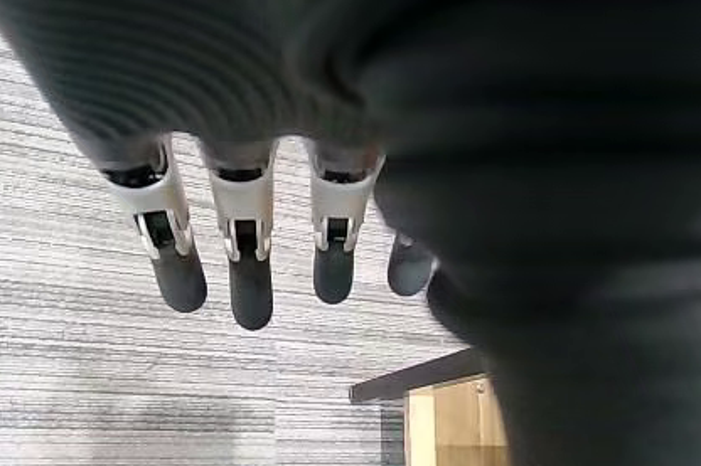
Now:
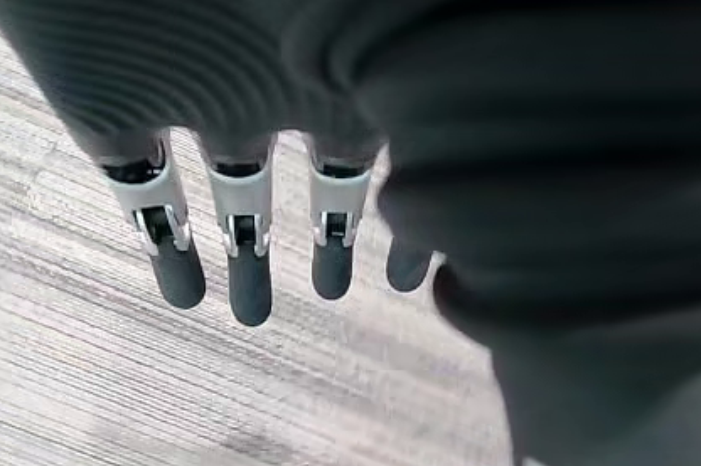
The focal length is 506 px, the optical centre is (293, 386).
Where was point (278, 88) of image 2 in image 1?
on the gripper
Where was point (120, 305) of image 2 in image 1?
out of view
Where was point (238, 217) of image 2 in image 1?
on the gripper
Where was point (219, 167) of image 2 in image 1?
on the gripper
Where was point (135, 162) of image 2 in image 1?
on the gripper
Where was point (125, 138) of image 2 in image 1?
on the gripper
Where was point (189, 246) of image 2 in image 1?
on the gripper
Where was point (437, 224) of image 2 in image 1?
on the gripper
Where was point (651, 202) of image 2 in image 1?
on the gripper
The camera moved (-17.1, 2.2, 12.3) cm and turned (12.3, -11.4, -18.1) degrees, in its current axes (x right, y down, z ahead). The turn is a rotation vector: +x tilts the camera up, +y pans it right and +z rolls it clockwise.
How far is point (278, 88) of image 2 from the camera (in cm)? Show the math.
Match in image 1: it moves with the camera, so can't triangulate
Depth ≈ 6.7 cm
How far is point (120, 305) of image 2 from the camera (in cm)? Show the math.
Match in image 1: out of view, so can't triangulate
Depth ≈ 44.1 cm
